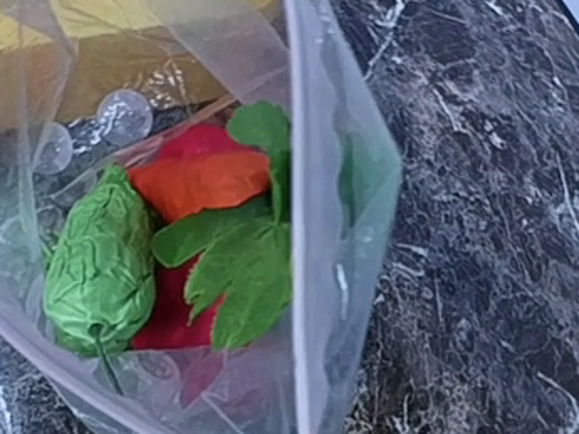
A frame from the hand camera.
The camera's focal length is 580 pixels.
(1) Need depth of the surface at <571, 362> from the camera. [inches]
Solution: That's 15.6 in.
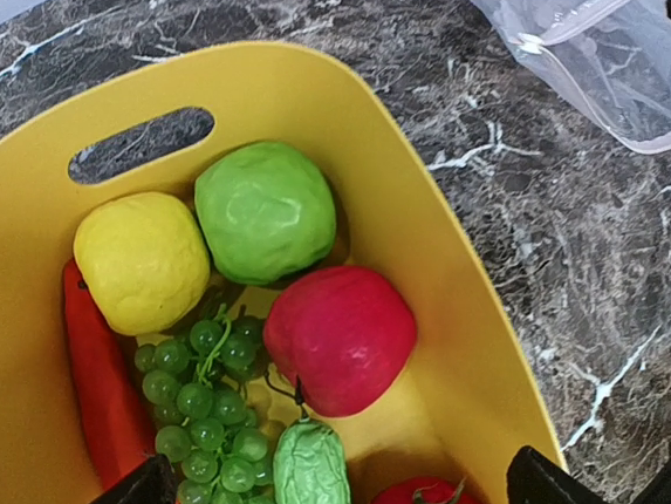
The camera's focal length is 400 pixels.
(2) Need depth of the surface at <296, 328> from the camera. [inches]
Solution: That's 6.8 in.
